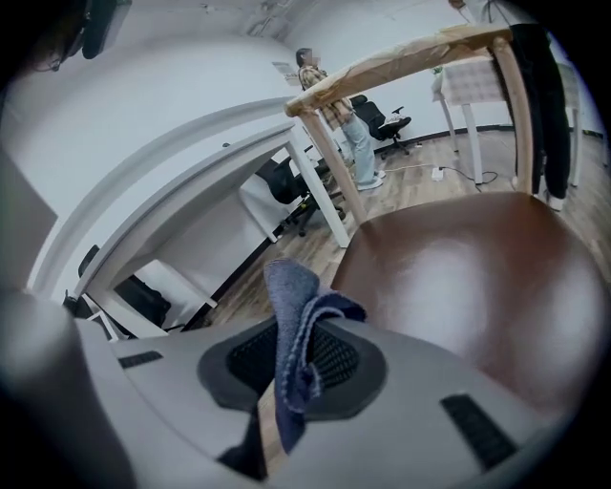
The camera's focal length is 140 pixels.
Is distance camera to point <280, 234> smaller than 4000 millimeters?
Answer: yes
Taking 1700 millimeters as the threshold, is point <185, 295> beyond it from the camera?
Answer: no
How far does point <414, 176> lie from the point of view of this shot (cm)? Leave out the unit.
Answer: 106.3
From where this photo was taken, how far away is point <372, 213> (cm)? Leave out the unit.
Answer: 101.2
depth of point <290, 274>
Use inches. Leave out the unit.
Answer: 3.9
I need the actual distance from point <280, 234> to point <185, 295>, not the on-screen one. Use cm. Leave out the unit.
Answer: 116.8
